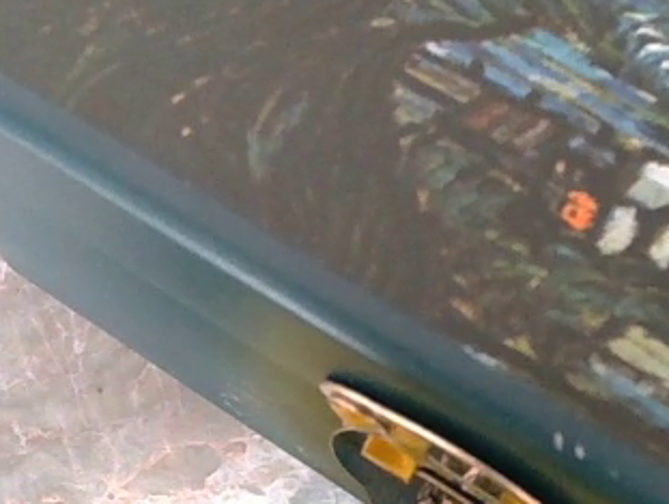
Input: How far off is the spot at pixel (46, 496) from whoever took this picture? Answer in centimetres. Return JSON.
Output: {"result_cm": 34.3}
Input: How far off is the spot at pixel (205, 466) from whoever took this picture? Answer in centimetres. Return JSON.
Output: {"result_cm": 28.7}
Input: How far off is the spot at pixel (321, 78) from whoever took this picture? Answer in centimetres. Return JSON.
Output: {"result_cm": 6.5}
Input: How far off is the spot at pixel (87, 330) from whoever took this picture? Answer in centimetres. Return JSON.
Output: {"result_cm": 31.5}
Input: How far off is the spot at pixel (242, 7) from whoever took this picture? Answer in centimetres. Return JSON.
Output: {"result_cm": 6.8}
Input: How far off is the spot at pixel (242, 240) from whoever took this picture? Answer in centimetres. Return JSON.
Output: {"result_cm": 6.3}
